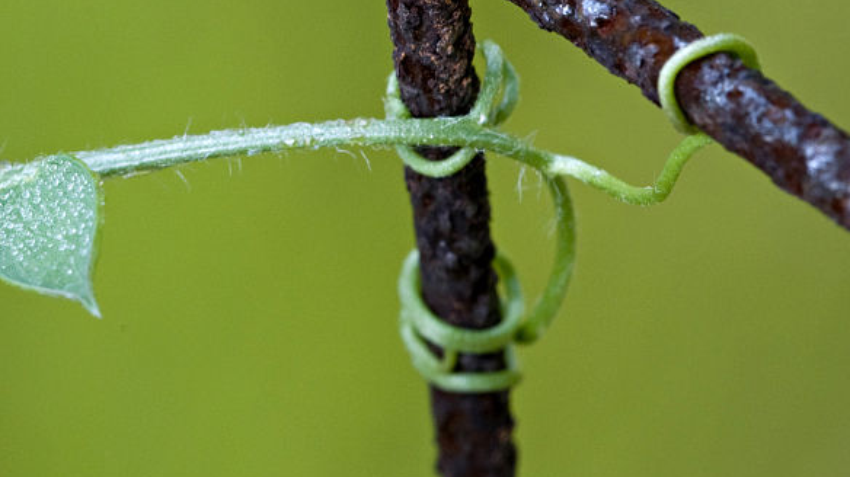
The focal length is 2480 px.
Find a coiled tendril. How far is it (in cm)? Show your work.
Position in the image: (553, 172)
Edges: (414, 367), (708, 35)
Apparent span = sqrt((708 - 414)**2 + (367 - 35)**2) = 443 px
Physical span ~ 1.6 cm
Depth = focal length * physical span / apparent span = 2480 * 1.6 / 443 = 9.0 cm
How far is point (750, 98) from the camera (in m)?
0.072
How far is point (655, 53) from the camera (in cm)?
7.5
